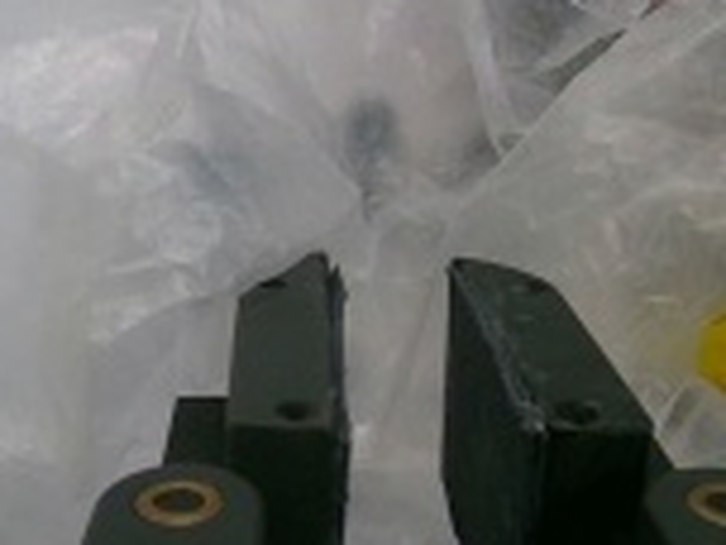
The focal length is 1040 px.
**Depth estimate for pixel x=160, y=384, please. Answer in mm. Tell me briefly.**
Depth: 103 mm.

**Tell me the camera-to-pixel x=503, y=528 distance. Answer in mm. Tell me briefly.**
It's roughly 80 mm from the lens.

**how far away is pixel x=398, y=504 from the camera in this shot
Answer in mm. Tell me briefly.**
It's 106 mm away.

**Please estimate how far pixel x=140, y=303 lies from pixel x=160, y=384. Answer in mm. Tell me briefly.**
I'd say 8 mm.

